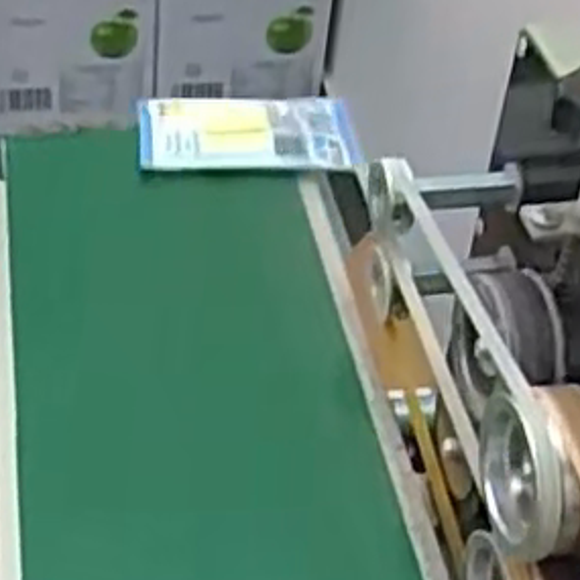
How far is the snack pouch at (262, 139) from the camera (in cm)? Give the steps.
Edges: (138, 136), (354, 133)
Real size ~ 10.5 cm
Size in the image = sqrt((354 - 138)**2 + (136 - 133)**2) = 216 px
Focal length ~ 1260 px
Distance = focal length * real size / size in the image = 1260 * 10.5 / 216 = 61.2 cm
